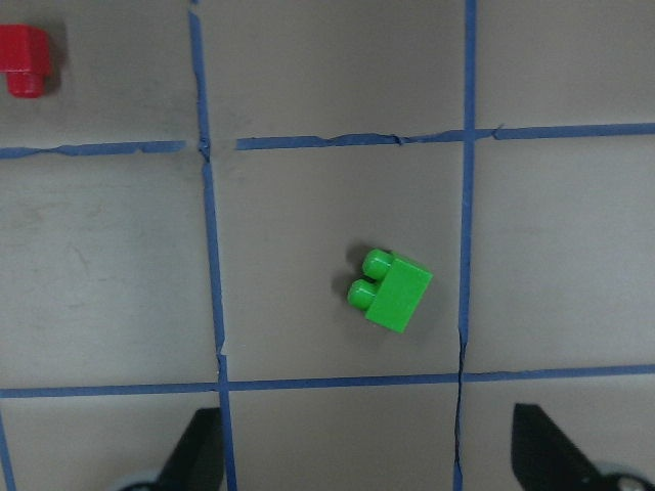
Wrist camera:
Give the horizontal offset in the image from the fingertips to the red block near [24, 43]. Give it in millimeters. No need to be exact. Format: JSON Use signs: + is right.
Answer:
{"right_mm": -262}
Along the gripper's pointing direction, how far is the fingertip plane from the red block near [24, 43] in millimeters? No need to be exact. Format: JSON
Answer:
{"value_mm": 243}
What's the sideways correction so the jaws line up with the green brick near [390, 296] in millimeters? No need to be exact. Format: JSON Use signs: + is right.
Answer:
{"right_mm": 42}
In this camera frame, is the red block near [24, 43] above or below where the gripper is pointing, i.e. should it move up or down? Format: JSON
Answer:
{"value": "up"}
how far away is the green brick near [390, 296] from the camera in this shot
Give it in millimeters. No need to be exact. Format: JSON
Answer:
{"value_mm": 427}
